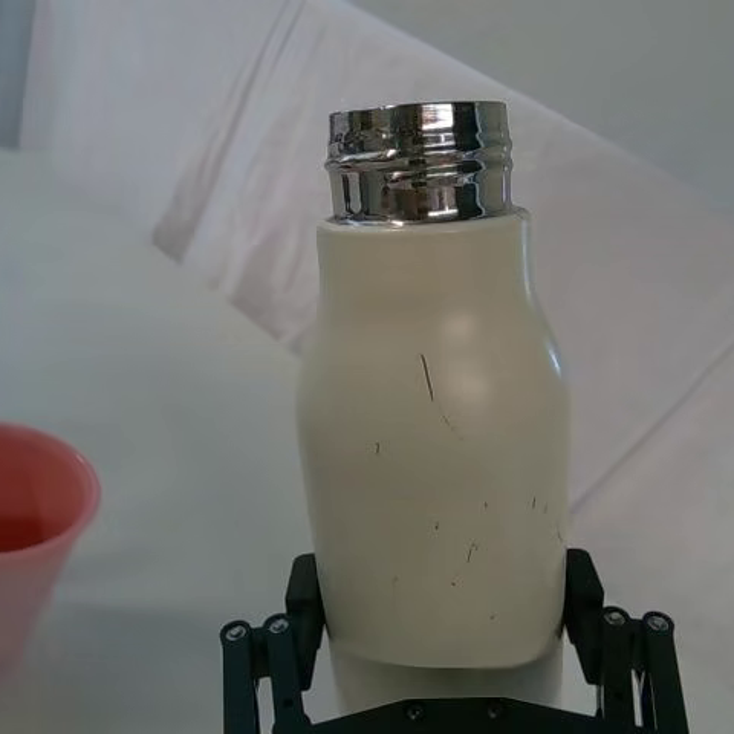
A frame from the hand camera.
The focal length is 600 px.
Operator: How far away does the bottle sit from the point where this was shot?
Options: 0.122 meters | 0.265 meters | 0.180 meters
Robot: 0.122 meters
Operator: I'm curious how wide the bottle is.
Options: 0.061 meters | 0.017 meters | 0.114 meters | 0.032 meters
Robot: 0.061 meters
